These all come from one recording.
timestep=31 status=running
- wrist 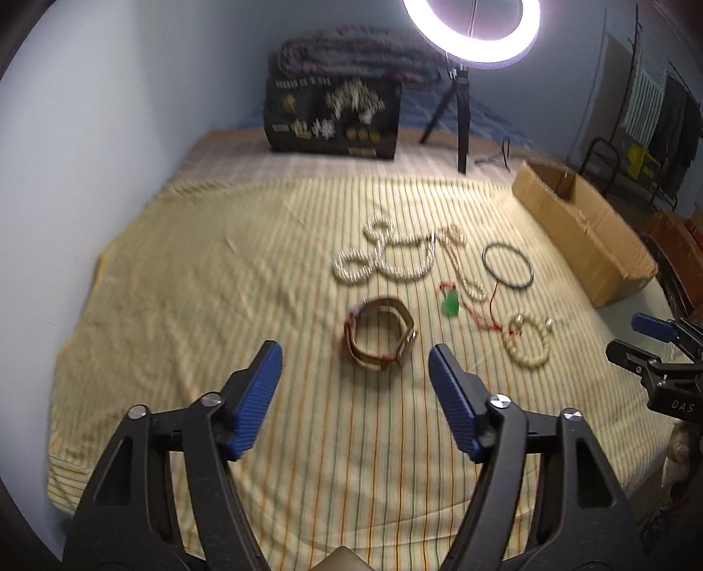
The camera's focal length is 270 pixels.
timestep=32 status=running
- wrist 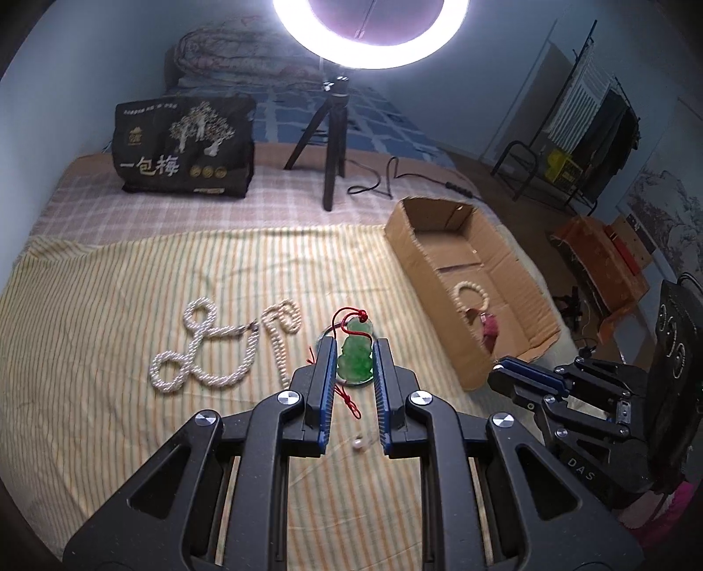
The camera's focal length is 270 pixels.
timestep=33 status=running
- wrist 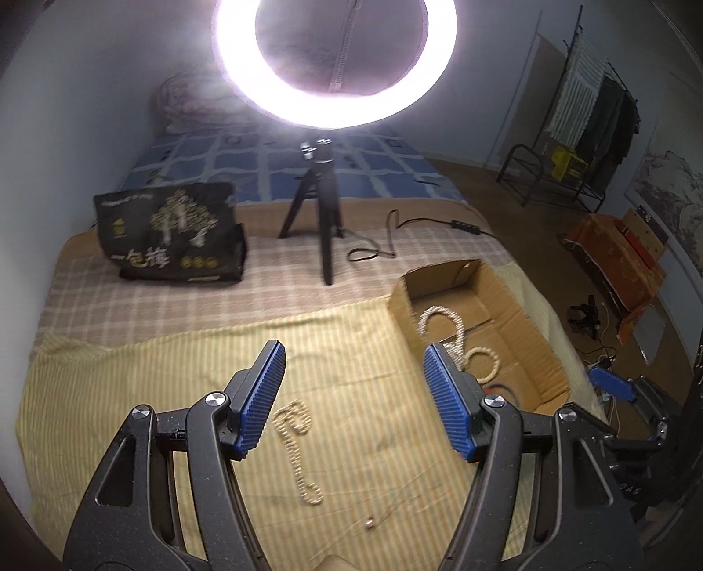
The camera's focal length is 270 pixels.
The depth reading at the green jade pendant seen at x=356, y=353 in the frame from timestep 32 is 11.7 cm.
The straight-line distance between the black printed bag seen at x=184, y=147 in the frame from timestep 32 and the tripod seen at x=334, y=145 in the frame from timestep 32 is 21.9 cm.
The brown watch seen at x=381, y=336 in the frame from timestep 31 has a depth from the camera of 22.3 cm.
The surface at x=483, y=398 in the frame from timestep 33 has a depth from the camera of 7.5 cm.
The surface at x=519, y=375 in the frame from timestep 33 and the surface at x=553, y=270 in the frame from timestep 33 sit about 117.1 cm from each other.
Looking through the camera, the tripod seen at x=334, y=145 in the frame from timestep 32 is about 36.4 cm away.
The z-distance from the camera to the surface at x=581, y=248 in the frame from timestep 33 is 123.1 cm.
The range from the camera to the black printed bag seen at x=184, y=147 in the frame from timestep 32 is 29.2 cm.
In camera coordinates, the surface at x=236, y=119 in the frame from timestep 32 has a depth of 29.1 cm.
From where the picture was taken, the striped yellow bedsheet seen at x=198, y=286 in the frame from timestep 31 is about 24.3 cm away.
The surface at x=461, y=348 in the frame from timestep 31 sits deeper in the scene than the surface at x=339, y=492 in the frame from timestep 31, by 7.4 cm.
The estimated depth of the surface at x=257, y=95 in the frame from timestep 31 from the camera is 81.0 cm.
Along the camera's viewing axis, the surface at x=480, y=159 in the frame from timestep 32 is 194.9 cm out.
